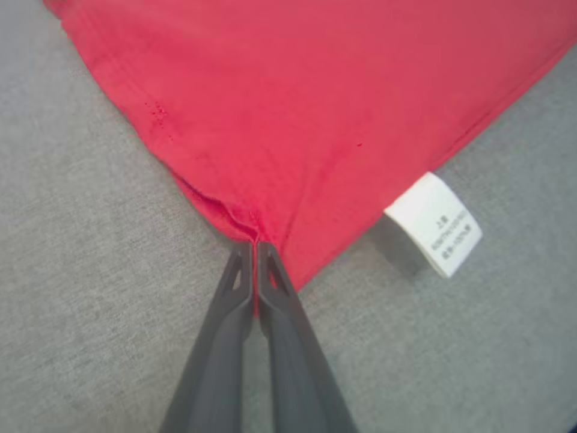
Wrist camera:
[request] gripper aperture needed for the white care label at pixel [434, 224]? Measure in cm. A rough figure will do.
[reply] I'd say 3 cm.
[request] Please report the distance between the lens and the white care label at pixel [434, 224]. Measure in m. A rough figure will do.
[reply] Estimated at 0.10 m.
